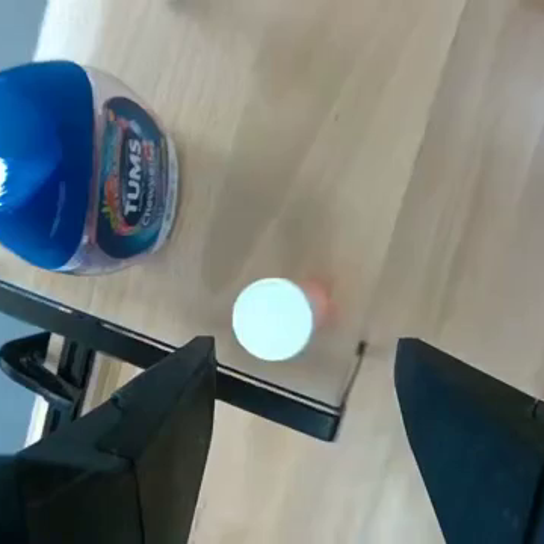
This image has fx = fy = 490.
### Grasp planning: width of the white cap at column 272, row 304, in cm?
2.6 cm or so.

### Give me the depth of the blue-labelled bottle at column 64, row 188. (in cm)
14.7 cm or so.

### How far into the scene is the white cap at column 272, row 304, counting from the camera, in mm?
Depth: 157 mm.

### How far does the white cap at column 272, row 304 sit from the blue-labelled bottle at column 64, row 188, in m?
Just about 0.073 m.

